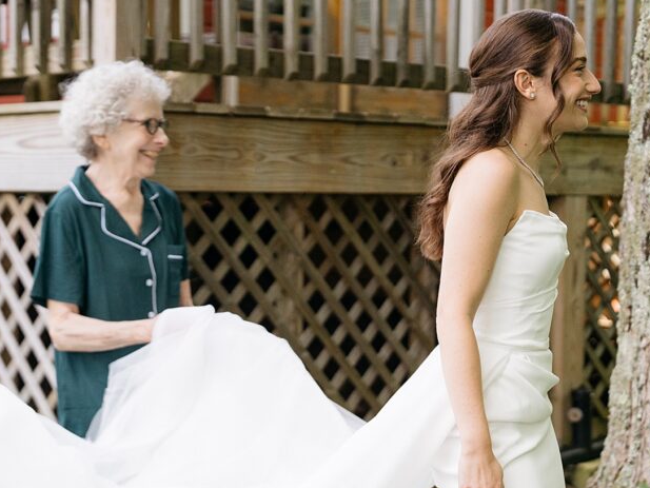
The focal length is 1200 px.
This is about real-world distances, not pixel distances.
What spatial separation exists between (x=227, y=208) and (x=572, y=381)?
2.53 m

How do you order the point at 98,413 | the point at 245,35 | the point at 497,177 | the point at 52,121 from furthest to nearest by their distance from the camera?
1. the point at 245,35
2. the point at 52,121
3. the point at 98,413
4. the point at 497,177

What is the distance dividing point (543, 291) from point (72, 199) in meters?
1.82

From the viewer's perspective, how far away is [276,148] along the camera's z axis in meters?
5.71

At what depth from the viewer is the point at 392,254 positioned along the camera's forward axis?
21.5ft

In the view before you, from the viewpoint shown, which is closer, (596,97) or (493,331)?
(493,331)

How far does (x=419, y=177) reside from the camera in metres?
6.42

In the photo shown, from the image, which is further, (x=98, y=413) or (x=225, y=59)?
(x=225, y=59)

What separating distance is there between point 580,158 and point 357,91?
2.34 meters

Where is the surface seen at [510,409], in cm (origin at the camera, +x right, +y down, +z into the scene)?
(44, 39, 285)

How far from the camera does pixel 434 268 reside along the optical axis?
6.81m

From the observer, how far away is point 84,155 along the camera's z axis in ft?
13.9

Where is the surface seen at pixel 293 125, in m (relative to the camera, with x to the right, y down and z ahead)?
(-0.15, -0.56, 5.76)

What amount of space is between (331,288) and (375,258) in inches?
21.4

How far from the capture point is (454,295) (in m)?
2.77

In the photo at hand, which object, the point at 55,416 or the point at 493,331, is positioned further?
the point at 55,416

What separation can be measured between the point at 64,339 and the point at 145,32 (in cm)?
170

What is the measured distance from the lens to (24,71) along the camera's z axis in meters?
5.57

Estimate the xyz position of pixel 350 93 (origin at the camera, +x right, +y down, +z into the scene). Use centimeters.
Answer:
(18, -108, 868)

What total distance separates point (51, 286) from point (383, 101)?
18.7 ft

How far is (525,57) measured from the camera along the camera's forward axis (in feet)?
9.42

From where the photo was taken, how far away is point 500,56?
2.90m

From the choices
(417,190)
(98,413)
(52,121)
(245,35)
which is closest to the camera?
(98,413)
